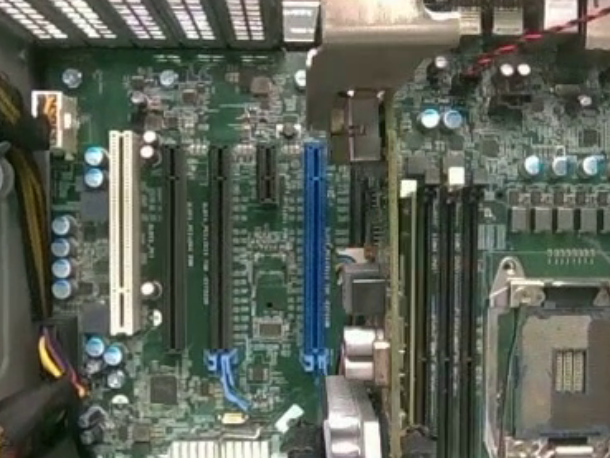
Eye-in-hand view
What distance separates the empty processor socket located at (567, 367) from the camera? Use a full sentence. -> The depth at the empty processor socket located at (567, 367) is 29 cm.
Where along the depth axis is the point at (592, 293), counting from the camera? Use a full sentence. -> From the lens, the point at (592, 293) is about 29 cm away.
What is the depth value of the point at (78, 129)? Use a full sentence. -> In this image, the depth of the point at (78, 129) is roughly 29 cm.
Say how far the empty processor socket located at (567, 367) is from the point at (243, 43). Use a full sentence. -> The point at (243, 43) lies at a distance from the empty processor socket located at (567, 367) of about 21 cm.
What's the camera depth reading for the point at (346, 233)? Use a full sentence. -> Measured from the camera, the point at (346, 233) is 29 cm away.
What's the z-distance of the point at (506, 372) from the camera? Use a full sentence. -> As far as I can tell, the point at (506, 372) is 29 cm from the camera.
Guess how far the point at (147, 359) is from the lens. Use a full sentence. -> The camera's distance to the point at (147, 359) comes out to 29 cm.
